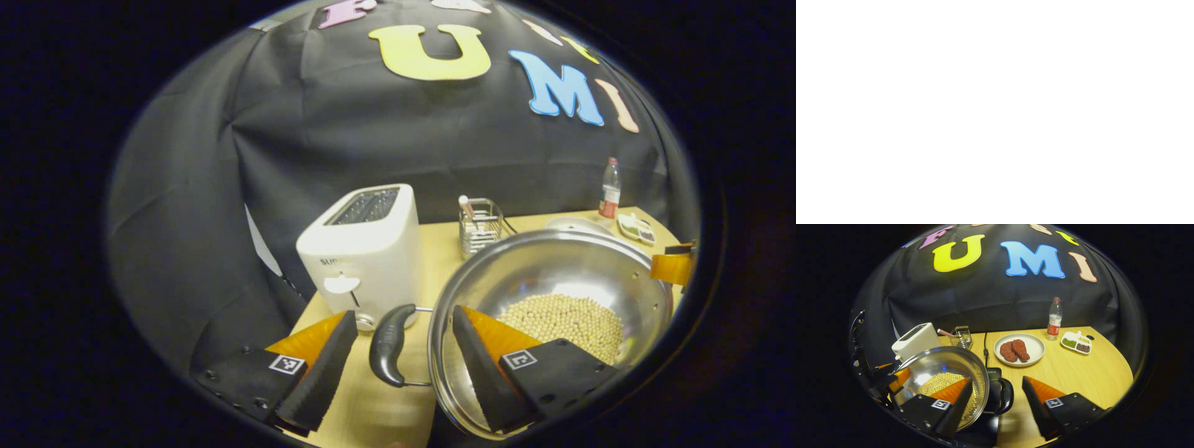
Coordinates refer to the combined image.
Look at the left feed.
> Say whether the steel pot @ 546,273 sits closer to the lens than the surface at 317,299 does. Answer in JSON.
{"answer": true}
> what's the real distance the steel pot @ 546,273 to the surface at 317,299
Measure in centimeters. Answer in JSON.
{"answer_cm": 39.7}
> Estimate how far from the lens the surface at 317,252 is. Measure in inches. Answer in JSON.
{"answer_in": 7.4}
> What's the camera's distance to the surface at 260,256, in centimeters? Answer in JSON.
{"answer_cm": 57.2}
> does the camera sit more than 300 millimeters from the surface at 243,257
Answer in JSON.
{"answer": true}
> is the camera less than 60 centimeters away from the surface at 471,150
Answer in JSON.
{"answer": true}
